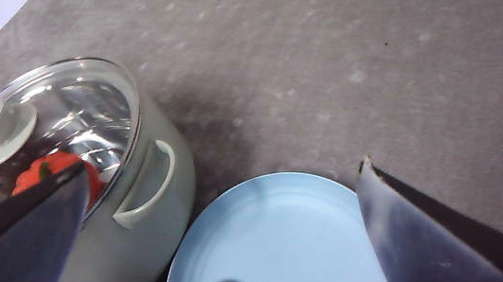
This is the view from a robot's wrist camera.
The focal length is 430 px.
Question: Of the right or left border of the picture, which does the lid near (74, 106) sit away from?
Answer: right

Question: Suppose a robot drags the lid a little to the left. Relative to the image, is that away from the centre or toward the centre?
Answer: away from the centre

